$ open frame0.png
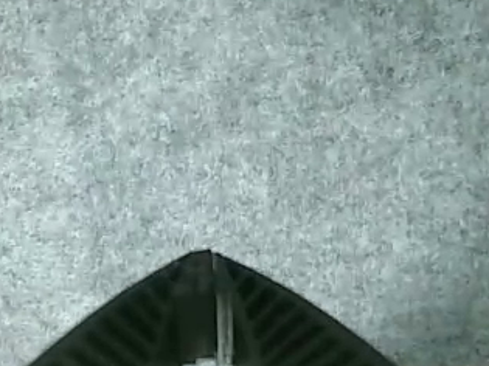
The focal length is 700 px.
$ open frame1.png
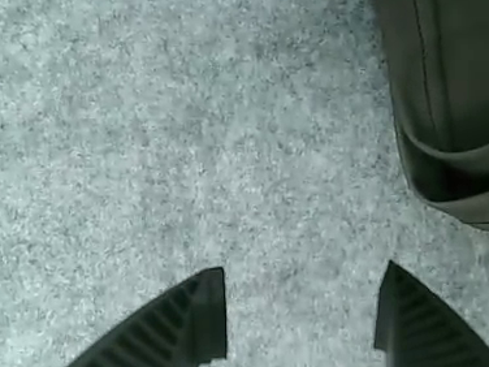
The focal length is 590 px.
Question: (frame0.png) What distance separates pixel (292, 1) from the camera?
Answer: 0.188m

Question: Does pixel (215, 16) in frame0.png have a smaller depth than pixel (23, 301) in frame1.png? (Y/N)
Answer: Y

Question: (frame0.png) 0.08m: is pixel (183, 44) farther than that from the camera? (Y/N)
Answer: Y

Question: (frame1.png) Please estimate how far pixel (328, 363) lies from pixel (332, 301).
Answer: 0.025m

